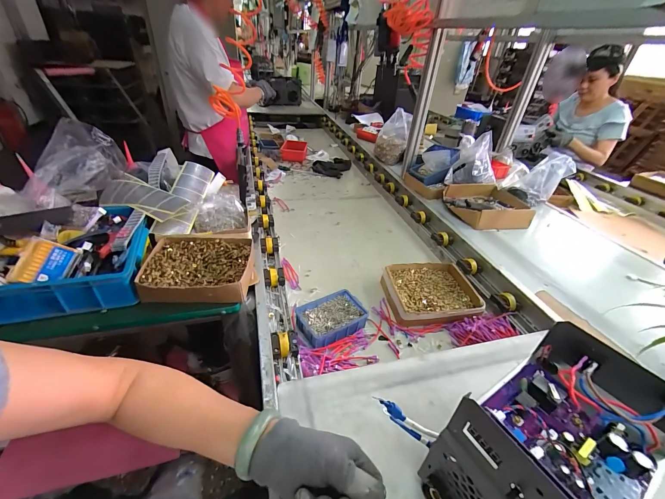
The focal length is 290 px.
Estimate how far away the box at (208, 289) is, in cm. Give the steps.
Opposite edges: (134, 279), (256, 279)
True size ≈ 27.3 cm
Apparent size = 256 − 134 = 122 px
Distance from the camera = focal length × true size / apparent size = 290 × 27.3 / 122 = 64.9 cm
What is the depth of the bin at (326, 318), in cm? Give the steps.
Opposite edges: (299, 331), (362, 305)
True size ≈ 15.9 cm
Apparent size = √((362 − 299)² + (331 − 305)²) = 68 px
Distance from the camera = focal length × true size / apparent size = 290 × 15.9 / 68 = 67.8 cm
